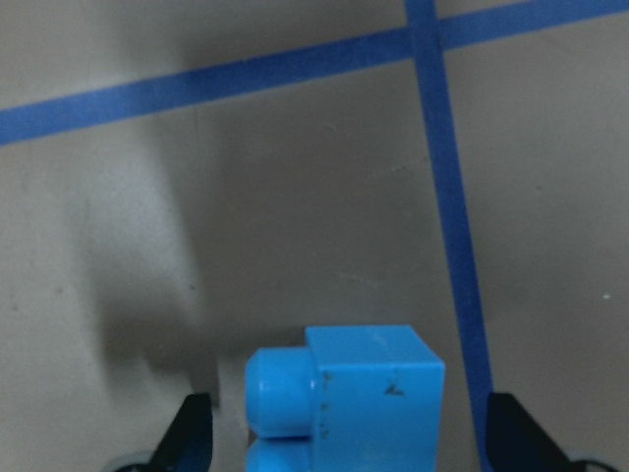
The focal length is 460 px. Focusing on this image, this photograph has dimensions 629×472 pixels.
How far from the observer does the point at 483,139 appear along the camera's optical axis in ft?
0.513

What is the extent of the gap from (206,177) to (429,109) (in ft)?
0.252

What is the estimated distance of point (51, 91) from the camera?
0.441ft

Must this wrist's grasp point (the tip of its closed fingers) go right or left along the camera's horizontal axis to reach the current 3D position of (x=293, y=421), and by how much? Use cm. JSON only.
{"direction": "left", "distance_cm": 2.0}

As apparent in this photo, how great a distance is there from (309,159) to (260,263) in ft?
0.124

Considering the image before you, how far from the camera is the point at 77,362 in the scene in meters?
0.150

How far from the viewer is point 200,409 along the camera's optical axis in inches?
5.29

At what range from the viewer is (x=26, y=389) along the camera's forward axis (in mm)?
150

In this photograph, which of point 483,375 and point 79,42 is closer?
point 79,42

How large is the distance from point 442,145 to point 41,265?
0.136 metres

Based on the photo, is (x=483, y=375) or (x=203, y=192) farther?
(x=483, y=375)

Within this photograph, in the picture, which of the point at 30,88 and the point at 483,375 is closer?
the point at 30,88

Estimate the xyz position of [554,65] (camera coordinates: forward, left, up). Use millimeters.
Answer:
(155, -81, 59)

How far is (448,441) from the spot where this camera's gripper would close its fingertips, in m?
0.047

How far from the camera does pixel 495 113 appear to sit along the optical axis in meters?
0.155

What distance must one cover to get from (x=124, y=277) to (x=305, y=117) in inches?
3.08

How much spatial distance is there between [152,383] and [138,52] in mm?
107

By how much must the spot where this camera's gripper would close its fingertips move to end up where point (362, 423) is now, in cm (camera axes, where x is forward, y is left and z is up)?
(-2.7, -0.1, 0.3)

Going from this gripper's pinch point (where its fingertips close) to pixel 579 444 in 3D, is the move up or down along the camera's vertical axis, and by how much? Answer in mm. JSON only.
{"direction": "down", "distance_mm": 27}

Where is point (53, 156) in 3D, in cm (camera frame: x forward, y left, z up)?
(13.8, 8.0, 2.5)

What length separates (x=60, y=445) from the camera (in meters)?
0.155

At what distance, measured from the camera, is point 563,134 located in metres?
0.160

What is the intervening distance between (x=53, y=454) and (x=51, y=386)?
0.025m

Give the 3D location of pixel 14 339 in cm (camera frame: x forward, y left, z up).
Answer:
(14.6, 9.7, -3.3)

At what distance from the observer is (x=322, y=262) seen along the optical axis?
0.513 feet
